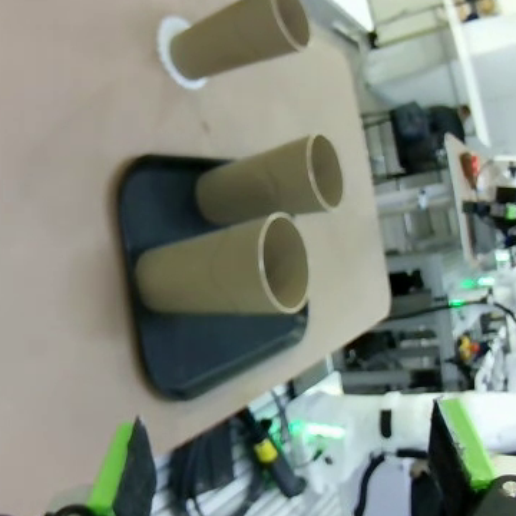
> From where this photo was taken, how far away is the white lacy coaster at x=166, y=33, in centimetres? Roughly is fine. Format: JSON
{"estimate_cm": 61}
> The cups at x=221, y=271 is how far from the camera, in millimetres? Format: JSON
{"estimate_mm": 436}
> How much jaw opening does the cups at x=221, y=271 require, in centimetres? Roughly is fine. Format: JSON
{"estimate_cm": 7}
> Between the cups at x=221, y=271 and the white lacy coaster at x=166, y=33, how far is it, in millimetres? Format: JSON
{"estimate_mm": 339}
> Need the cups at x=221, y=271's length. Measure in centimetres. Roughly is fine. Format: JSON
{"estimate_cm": 17}
